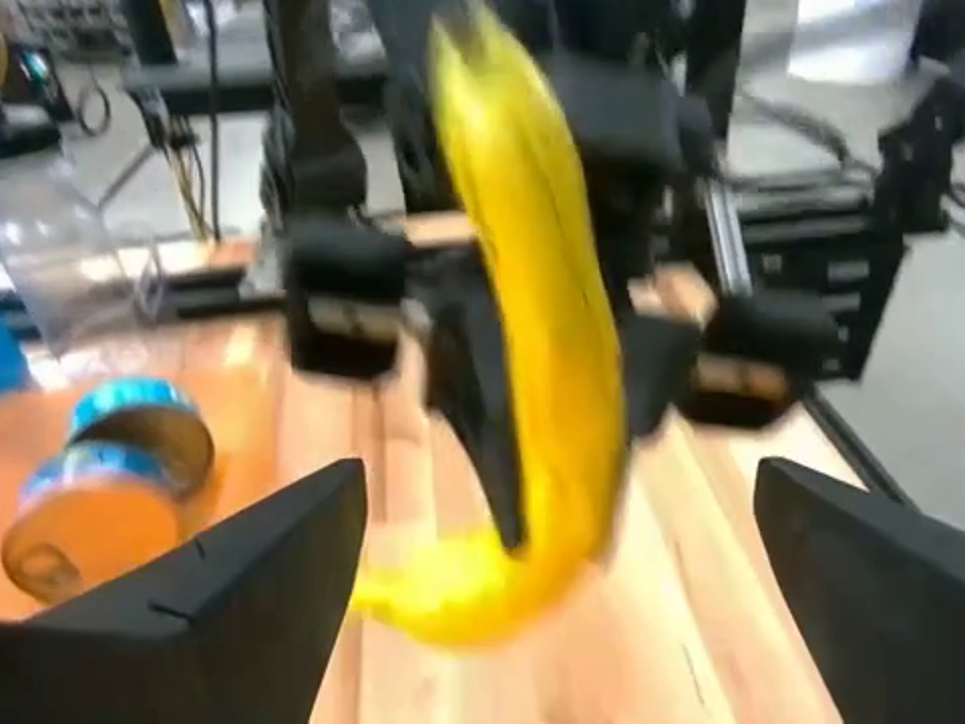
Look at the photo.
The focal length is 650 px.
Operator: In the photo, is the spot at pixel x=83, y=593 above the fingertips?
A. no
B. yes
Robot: A
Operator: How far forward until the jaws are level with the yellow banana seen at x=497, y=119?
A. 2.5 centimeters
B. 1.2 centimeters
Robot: A
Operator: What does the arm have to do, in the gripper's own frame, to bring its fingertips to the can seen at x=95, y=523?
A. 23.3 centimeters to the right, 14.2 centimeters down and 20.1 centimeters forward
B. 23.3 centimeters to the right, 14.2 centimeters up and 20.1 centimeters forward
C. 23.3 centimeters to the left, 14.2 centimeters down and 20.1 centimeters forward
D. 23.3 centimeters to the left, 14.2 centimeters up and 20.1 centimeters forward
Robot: C
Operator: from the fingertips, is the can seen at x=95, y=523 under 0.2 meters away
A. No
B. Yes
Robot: A
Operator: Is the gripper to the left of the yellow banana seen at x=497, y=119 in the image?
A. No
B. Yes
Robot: A
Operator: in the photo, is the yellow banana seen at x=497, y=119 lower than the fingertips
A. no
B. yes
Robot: A
